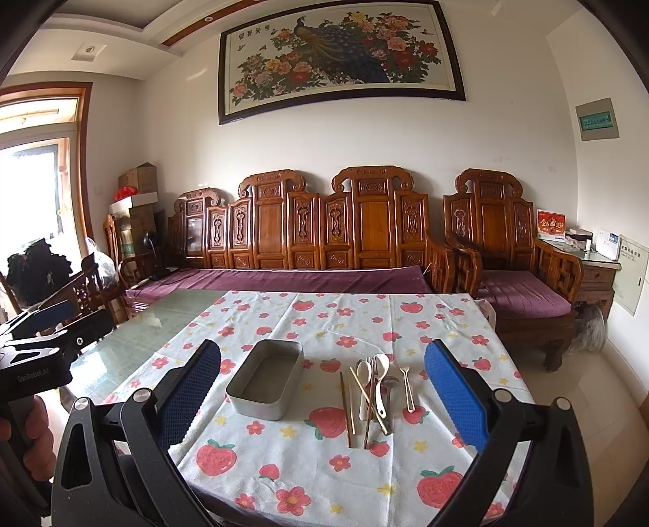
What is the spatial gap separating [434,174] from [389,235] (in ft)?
1.717

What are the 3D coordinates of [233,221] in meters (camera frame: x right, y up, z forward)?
(-0.670, 0.389, 1.773)

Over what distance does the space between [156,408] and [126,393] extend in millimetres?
657

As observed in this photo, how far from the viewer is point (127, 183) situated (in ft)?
5.665

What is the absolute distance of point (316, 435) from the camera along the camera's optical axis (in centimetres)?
39.0

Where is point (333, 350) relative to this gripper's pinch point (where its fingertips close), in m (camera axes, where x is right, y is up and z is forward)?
(0.027, -0.167, 0.509)

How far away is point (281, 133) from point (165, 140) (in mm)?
1221

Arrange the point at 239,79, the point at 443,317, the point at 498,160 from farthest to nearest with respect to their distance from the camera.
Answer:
the point at 239,79
the point at 498,160
the point at 443,317

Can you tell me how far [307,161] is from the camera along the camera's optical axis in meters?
1.590

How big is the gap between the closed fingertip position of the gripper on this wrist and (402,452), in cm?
36.4

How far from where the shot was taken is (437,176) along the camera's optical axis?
55.82 inches

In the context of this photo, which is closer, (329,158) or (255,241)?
(329,158)

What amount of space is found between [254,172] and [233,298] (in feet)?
3.637

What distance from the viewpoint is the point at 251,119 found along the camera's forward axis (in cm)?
156.0

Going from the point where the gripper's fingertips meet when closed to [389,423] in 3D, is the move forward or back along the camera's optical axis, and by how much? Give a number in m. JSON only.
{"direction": "forward", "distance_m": 0.270}

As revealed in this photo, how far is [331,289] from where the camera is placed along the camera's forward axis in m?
1.281

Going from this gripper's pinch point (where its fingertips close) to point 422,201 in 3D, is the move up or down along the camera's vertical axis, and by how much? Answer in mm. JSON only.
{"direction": "up", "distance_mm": 489}

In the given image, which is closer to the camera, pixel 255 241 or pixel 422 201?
pixel 422 201

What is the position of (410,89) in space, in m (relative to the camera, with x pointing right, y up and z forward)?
(0.576, 1.211, 1.243)

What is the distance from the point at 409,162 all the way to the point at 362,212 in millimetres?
467

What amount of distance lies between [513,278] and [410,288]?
27.00 inches

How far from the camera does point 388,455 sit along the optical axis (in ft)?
1.086

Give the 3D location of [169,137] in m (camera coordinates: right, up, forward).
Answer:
(-1.420, 1.259, 1.737)

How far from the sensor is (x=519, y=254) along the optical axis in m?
1.283

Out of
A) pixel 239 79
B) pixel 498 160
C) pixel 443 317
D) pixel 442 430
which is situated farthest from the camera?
pixel 239 79

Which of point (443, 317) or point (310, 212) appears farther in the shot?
point (310, 212)

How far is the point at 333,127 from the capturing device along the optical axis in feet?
4.825
